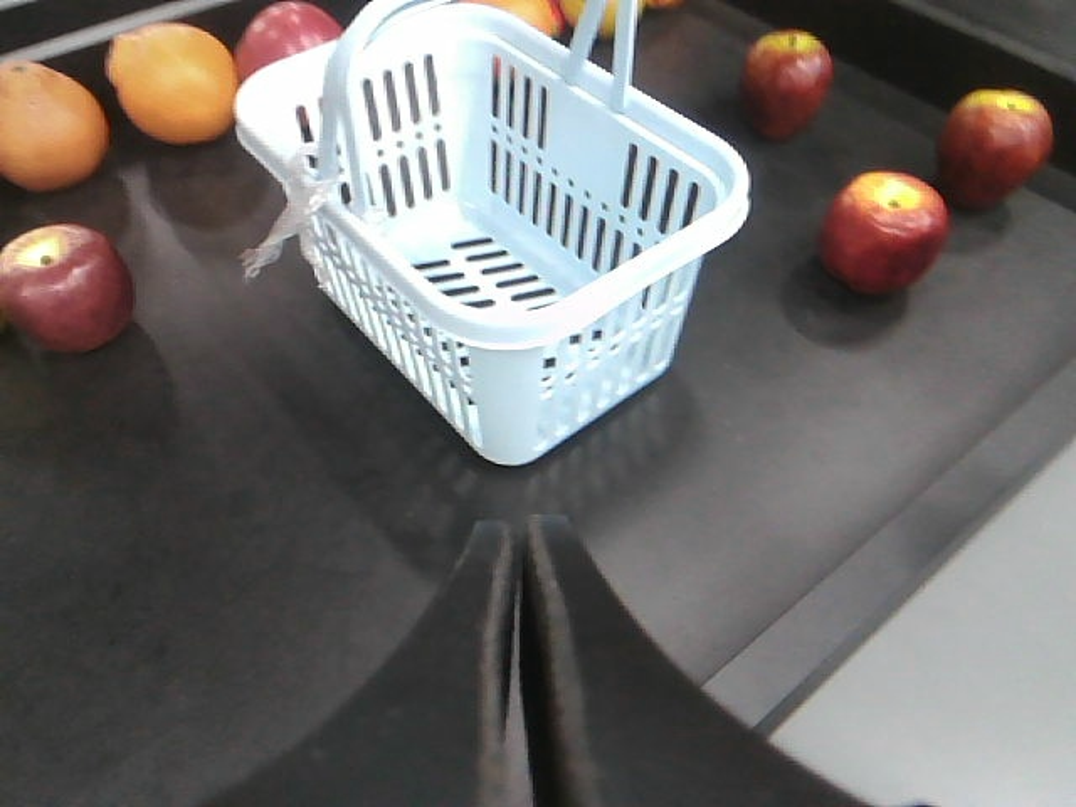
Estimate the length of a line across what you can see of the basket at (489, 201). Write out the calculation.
Actual size ≈ 23.3 cm
Endpoints: (340, 305), (644, 95)
Size in pixels = √((644 - 340)² + (305 - 95)²) = 369 px
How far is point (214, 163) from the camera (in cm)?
69.4
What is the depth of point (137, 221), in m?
0.65
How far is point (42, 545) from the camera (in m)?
0.46
